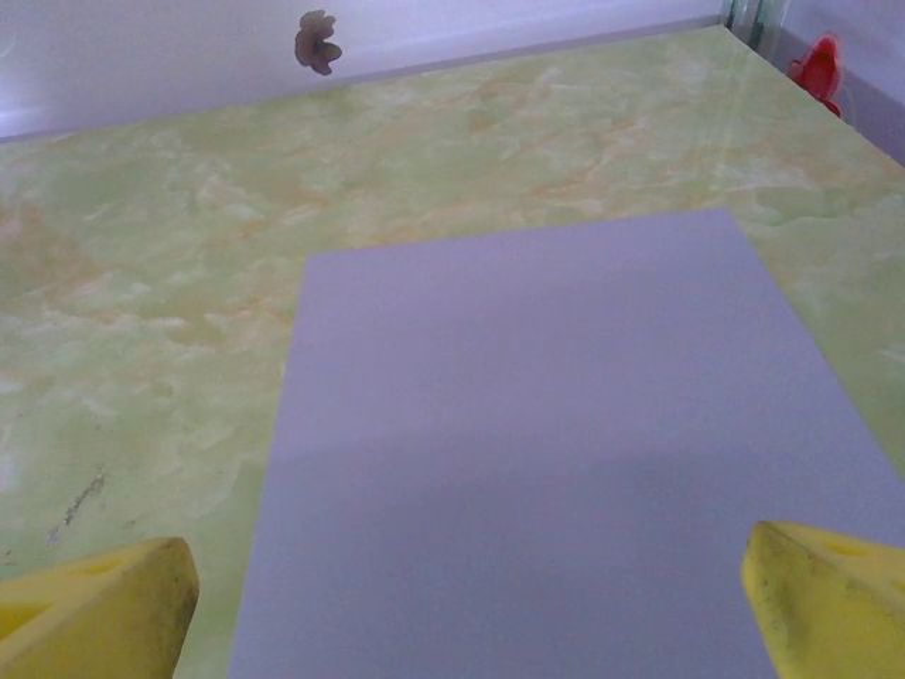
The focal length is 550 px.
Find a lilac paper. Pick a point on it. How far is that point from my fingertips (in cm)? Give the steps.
Where the fingertips would meet: at (466, 556), depth ≈ 9.3 cm
Lilac paper: at (542, 427), depth ≈ 18.9 cm
Forward = object depth - fingertip depth = 18.9 - 9.3 = 9.6 cm
Right of the fingertips ≈ 2.8 cm
Down from the fingertips ≈ -0.7 cm
Straight-line distance = √(forward² + right² + down²) = √(9.6² + 2.8² + (-0.7)²) = 10.0 cm
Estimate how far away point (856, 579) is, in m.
0.069
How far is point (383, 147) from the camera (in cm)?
32.5
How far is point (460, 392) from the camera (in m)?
0.202
